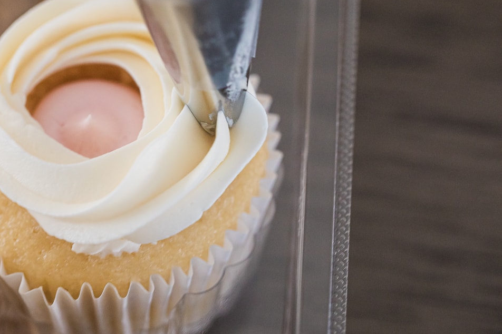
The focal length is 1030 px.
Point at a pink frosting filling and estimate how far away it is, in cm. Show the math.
Pixel: (91, 115)
Edges: (33, 115), (143, 115)
Size in the image = 143 - 33 = 110 px
True size ≈ 2.3 cm
Distance = focal length * true size / size in the image = 1030 * 2.3 / 110 = 21.5 cm
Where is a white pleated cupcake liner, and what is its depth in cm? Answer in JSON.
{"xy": [138, 304], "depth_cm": 21.1}
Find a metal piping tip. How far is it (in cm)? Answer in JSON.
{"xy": [206, 42], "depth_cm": 16.5}
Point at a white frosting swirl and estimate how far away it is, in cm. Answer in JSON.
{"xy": [121, 174], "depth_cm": 19.9}
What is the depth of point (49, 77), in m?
0.221
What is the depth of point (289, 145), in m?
0.246
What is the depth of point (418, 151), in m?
0.285
